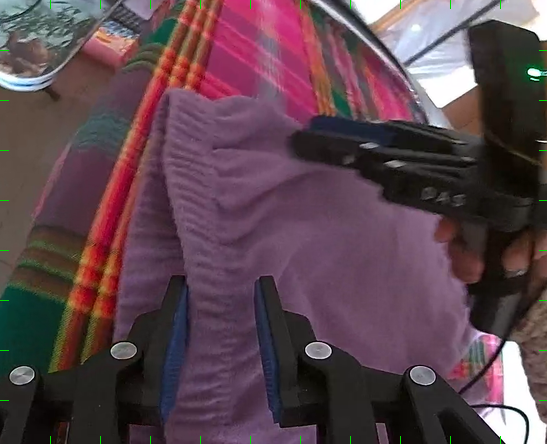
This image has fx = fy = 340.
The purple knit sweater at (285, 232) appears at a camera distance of 17.8 cm.
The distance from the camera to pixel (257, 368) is 13.5 cm.
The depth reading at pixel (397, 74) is 53.2 cm.
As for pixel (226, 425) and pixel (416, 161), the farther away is pixel (416, 161).
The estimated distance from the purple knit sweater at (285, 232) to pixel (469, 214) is 9.5 cm.
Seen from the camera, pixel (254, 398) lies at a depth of 12.9 cm.
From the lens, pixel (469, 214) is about 14.7 cm away.
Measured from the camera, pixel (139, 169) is 14.4 cm away.
